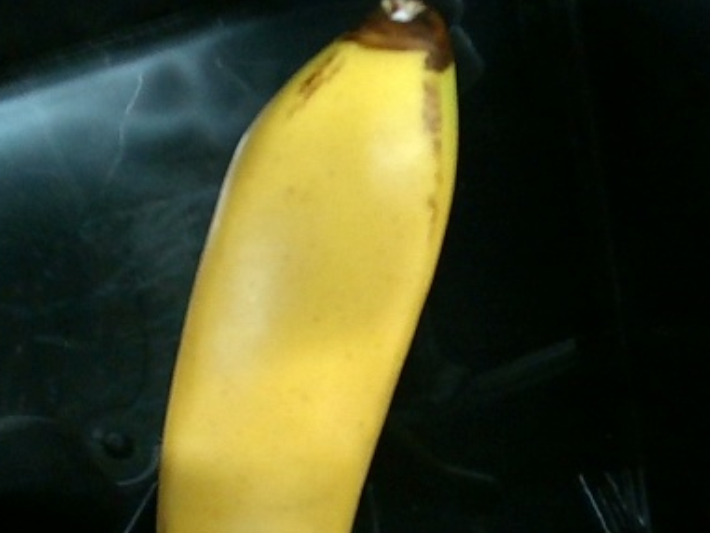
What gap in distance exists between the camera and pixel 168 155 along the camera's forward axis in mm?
186

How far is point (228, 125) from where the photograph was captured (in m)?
0.183

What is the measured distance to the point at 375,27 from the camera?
10.9 centimetres

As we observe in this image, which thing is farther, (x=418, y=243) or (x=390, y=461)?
(x=390, y=461)

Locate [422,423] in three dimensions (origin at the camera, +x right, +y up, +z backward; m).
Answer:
(0.019, -0.046, -0.211)

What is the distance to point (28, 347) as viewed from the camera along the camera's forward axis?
0.203 m

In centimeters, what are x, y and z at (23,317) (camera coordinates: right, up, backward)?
(-9.5, -1.5, -20.0)

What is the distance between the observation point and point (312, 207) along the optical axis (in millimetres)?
106

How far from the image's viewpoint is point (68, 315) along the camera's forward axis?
20.0cm

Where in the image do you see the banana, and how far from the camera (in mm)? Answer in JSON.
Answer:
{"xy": [300, 358], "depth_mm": 109}

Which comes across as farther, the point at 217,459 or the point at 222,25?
the point at 222,25

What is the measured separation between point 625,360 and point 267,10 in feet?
0.435

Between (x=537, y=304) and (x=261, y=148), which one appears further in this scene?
(x=537, y=304)

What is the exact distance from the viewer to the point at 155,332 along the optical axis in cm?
20.1

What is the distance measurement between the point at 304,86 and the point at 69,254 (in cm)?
11.3

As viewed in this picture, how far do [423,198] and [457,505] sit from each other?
14.3 cm

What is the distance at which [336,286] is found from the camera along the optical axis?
0.107 m
